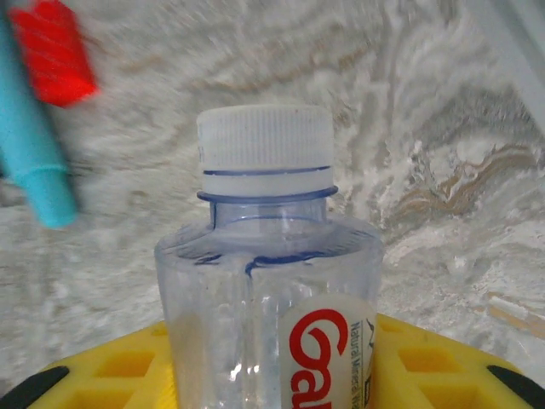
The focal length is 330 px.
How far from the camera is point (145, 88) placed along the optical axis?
224 mm

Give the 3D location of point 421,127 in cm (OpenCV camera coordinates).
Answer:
(8.5, -4.4, 19.0)

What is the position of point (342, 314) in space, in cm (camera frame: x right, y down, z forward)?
(1.3, 2.1, 6.4)

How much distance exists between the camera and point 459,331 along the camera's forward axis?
183mm

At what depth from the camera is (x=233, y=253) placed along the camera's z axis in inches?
2.70

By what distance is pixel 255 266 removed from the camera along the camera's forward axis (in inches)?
2.48

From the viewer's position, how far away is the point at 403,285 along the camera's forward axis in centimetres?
19.0

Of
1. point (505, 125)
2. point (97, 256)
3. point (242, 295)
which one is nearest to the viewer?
point (242, 295)

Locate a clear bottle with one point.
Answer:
(266,282)

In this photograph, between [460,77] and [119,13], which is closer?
[460,77]

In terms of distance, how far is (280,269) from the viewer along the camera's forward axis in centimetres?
6.3

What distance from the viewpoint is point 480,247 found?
0.182 metres

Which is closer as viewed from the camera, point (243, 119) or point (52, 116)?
point (243, 119)

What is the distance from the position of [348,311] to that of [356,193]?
0.139m

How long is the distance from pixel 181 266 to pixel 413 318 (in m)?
0.165

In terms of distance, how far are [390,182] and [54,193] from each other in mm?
210

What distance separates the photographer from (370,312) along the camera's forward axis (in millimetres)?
69

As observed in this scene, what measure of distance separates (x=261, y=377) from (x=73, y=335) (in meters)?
0.224
